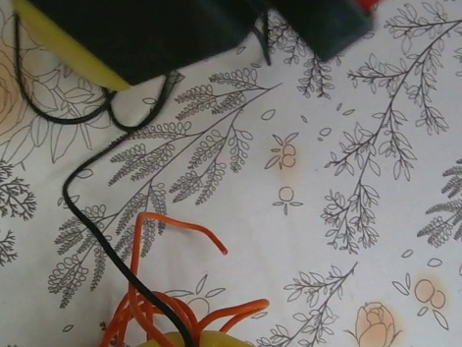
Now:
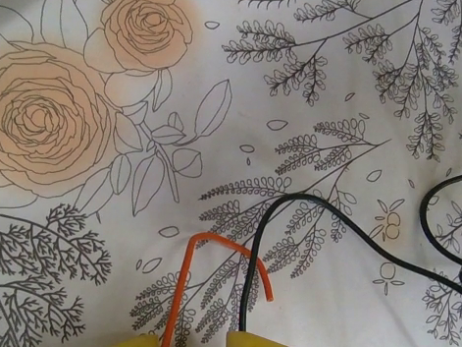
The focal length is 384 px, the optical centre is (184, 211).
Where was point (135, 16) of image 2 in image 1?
hidden
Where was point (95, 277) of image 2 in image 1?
[23, 214]
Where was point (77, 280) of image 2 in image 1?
[7, 217]
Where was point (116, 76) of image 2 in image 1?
[31, 51]
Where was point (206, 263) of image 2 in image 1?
[118, 197]
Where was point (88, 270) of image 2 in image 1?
[17, 209]
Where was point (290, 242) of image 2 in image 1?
[193, 175]
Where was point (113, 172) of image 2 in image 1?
[33, 129]
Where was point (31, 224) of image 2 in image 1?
out of view
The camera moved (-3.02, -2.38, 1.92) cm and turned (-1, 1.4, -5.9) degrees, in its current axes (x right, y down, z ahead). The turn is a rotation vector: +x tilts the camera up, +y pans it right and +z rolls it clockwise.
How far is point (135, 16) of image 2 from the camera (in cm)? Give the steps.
Match in image 1: hidden, so can't triangulate
Depth by eye ≈ 11.3 cm
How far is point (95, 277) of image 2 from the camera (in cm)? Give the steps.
Match in image 1: (23, 214)
Lens distortion: small
With the camera's turn undone = (23, 214) rotated by (1, -1.4, 5.9) degrees = (13, 190)
Shift in y = 190 - 277 = -87 px
Pixels from centre = 190 - 211 = -21 px
Depth = (focal length × move down - pixels from centre × move ahead) / shift = (384 × (-2.38) - (-21) × 1.92) / (-87) = (-913.92 - (-40.32)) / (-87) = -873.6 / (-87) = 10.0 cm
